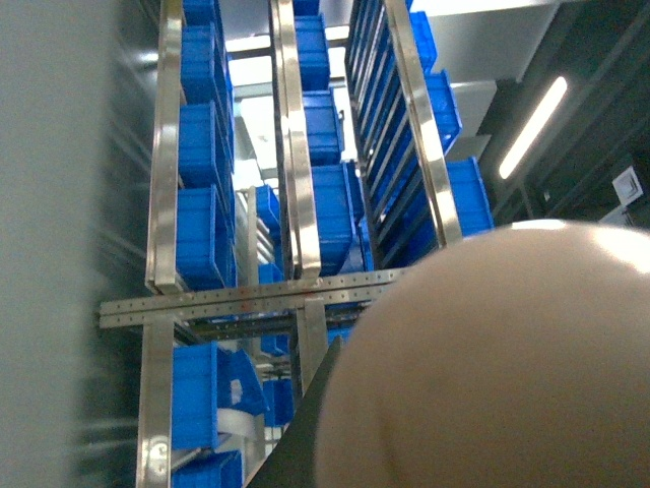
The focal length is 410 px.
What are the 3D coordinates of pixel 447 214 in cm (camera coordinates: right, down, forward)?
(42.6, -15.0, 155.0)

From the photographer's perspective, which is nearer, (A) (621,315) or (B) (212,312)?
(A) (621,315)

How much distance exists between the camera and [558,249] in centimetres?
6.5

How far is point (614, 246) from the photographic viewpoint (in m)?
0.06

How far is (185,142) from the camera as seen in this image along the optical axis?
1.74 metres

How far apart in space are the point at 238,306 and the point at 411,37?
1.47 meters

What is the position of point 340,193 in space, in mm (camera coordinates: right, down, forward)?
(24, -241, 1649)

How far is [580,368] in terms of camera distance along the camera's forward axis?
0.05 meters

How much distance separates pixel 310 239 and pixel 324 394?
1430 mm

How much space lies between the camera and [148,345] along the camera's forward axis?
1383mm

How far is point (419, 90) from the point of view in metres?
1.78

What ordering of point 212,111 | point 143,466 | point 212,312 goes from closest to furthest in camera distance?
1. point 143,466
2. point 212,312
3. point 212,111

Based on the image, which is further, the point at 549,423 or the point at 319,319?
the point at 319,319

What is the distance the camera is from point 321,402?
0.299 ft

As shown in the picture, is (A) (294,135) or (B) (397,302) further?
(A) (294,135)

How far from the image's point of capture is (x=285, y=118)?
1736 mm

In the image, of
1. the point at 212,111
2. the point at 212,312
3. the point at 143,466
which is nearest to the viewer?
the point at 143,466

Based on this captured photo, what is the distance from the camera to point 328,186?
5.456ft

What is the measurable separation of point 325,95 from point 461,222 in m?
0.83

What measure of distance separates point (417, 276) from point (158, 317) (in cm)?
155.0

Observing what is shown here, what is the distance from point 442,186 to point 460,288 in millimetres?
1604

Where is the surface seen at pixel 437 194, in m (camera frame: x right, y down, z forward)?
(0.395, -0.228, 1.579)

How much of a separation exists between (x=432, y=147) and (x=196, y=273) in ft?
3.50
